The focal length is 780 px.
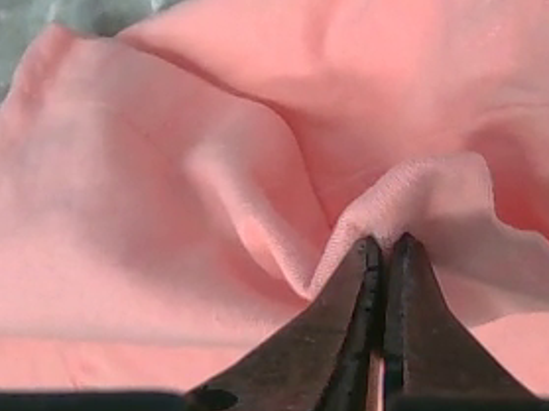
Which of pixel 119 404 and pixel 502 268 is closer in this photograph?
pixel 119 404

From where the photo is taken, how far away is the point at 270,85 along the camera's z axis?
229 millimetres

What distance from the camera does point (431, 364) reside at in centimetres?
8.6

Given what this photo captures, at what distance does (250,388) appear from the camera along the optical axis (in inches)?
3.26

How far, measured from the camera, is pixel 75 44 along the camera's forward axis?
0.248 meters

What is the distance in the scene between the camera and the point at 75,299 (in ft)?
0.803

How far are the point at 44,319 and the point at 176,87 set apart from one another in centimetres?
8.5

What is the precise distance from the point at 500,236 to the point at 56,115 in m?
0.150

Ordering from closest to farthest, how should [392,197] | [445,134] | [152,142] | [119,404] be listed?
[119,404] → [392,197] → [445,134] → [152,142]

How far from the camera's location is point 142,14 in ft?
0.810

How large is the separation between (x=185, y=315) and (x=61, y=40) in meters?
0.093

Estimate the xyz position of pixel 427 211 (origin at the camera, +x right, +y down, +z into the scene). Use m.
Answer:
(0.030, 0.001, 0.149)

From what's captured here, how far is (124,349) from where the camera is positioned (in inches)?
11.34

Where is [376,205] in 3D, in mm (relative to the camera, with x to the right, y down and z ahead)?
(20, 0, 152)

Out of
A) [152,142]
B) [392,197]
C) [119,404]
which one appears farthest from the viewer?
[152,142]

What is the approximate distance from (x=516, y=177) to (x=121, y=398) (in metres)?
0.144

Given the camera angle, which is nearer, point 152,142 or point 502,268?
point 502,268

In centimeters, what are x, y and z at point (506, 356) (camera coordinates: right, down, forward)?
(6.8, 4.5, 22.1)

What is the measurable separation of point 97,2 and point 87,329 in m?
0.101

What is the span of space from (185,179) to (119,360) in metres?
0.090

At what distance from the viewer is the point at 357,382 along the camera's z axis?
0.083 m

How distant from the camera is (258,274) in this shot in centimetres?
22.8
